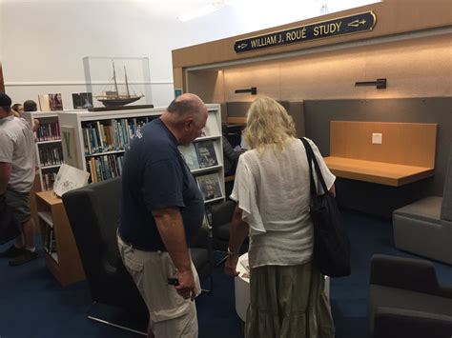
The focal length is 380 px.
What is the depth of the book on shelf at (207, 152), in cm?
409.4
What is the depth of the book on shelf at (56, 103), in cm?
601.6
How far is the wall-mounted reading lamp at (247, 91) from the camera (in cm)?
611.3
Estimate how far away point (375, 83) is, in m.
4.410
